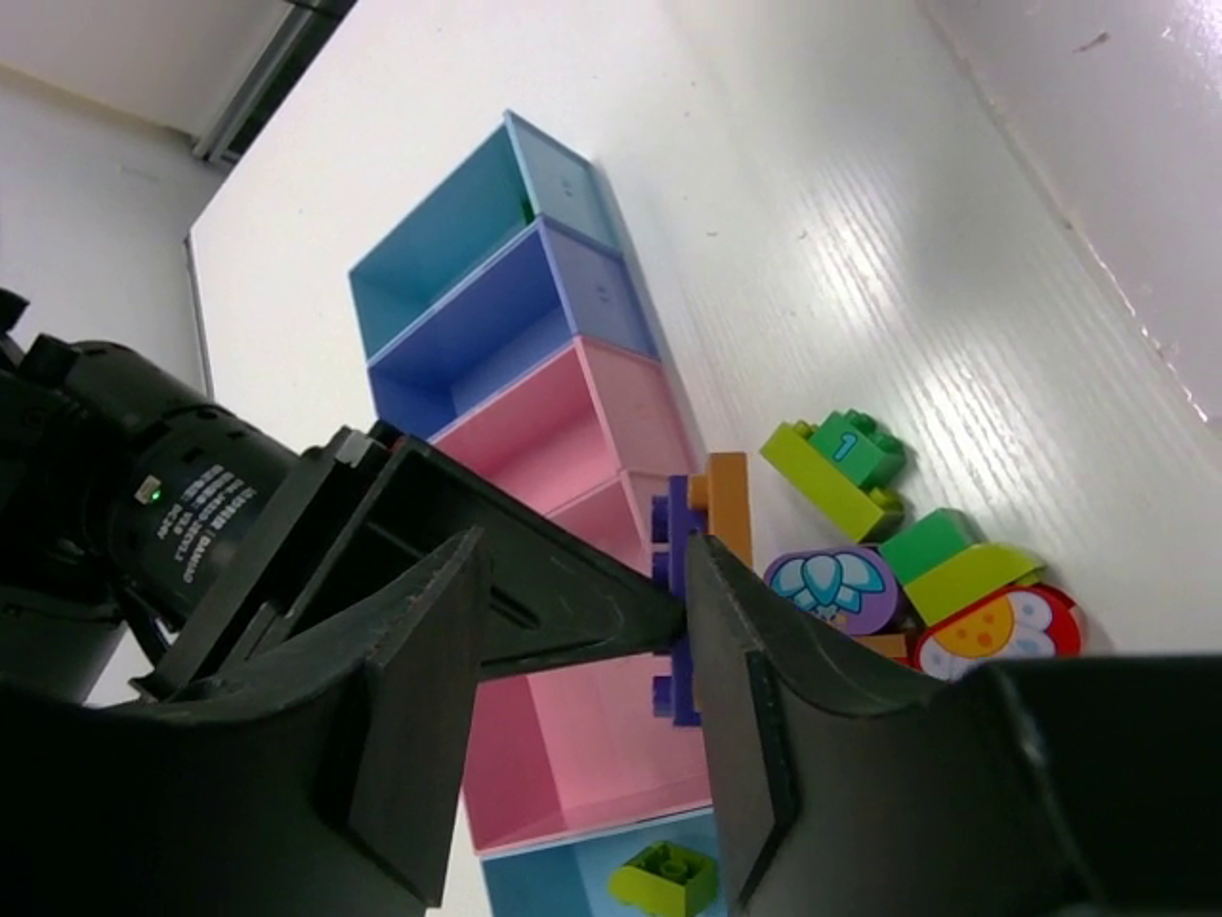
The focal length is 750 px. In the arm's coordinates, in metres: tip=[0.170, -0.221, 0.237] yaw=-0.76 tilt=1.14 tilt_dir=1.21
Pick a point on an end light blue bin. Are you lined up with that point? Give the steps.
End light blue bin: at (485, 214)
Spot straight below the gripper: (924, 546)
Gap right in the picture ≈ -0.261 m
Gap up in the picture ≈ 0.218 m
Picture right, in the arm's axes = (cos(yaw), sin(yaw)) = (cos(-0.76), sin(-0.76)) = (0.725, -0.689)
Picture up, in the arm's axes = (-sin(yaw), cos(yaw)) = (0.689, 0.725)
Move = gap right × picture right + gap up × picture up = -0.261 × (0.725, -0.689) + 0.218 × (0.689, 0.725) = (-0.039, 0.338) m
New position = tip + move = (0.170, -0.221) + (-0.039, 0.338) = (0.131, 0.117) m
Distance to move = √((-0.039)² + 0.338²) = 0.340 m
Lined up (within 0.02 m)? 0.340 ≥ 0.02, so no
